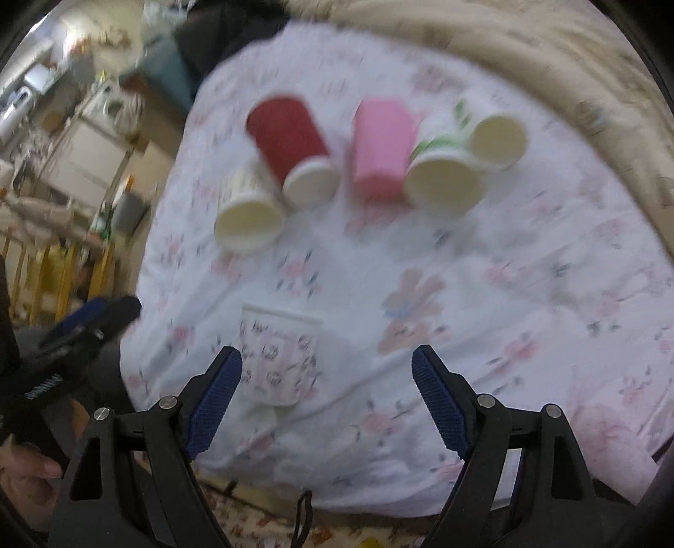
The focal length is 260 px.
(1) For this image, determine the depth of the spot at pixel 418,290.
Solution: 8.3in
(2) When you look at this photo, can you tell me which of the two, the spot at pixel 283,152 or the spot at pixel 487,338, is positioned farther away from the camera that took it?
Solution: The spot at pixel 283,152
(3) Find the real distance, not the image one, between the spot at pixel 524,161 and the spot at pixel 487,338.
Solution: 7.7in
(4) Of the spot at pixel 524,161 and the spot at pixel 506,359, which lies nearer to the camera?
Solution: The spot at pixel 506,359
(5) I need to know if the spot at pixel 335,358 is closer than 7in to the camera.
Solution: No
(6) Depth estimate for the spot at pixel 520,324, please.
Solution: 6.7in
